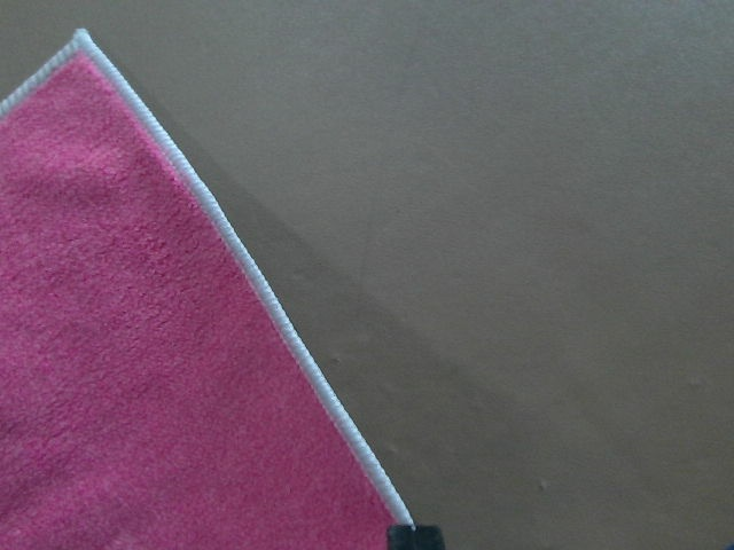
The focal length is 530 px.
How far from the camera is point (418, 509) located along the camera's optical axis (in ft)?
0.65

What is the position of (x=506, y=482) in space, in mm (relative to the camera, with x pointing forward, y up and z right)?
(196, -78, 51)

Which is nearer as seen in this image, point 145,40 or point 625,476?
point 625,476

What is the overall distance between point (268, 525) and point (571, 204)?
167 mm

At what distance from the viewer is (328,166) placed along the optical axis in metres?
0.21

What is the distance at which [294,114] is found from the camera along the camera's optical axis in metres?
0.21

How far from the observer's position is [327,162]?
0.682ft

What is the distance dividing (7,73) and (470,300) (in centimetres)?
21.5

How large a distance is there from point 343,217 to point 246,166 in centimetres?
4.4

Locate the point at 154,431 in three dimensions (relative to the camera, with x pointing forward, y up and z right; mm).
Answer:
(207, -62, -84)

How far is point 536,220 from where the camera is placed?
199mm

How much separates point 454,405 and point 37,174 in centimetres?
19.1

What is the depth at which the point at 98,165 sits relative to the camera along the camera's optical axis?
0.701 feet

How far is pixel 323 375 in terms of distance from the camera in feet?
0.67

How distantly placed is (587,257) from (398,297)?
7.2 centimetres

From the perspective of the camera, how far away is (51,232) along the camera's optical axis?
0.21 meters

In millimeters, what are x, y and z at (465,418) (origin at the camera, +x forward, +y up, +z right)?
(199, -55, 36)

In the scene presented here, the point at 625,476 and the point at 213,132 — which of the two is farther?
the point at 213,132

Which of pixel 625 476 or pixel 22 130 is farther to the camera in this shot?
pixel 22 130

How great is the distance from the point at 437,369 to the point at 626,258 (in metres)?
0.08

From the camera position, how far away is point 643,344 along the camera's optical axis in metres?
0.19
